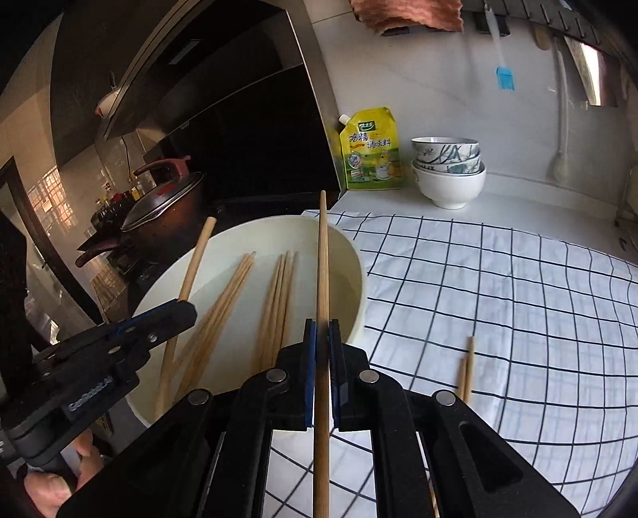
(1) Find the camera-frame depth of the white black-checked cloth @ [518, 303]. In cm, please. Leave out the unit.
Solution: 21.1
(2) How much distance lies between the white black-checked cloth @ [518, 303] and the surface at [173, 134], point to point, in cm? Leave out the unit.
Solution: 93.8
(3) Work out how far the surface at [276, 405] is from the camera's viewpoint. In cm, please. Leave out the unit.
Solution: 6.8
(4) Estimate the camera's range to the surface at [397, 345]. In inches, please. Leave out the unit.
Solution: 8.9
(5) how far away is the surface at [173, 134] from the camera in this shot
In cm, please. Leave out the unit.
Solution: 60.0
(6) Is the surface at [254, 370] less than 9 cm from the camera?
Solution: Nope.
